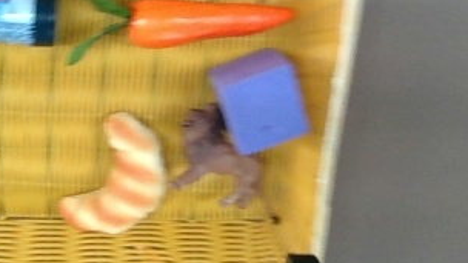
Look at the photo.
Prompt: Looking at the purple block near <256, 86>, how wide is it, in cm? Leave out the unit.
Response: 6.4

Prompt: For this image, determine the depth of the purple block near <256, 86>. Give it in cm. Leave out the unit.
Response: 47.6

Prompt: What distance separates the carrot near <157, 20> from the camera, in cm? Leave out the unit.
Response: 48.0

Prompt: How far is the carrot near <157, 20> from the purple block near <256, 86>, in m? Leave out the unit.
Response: 0.095

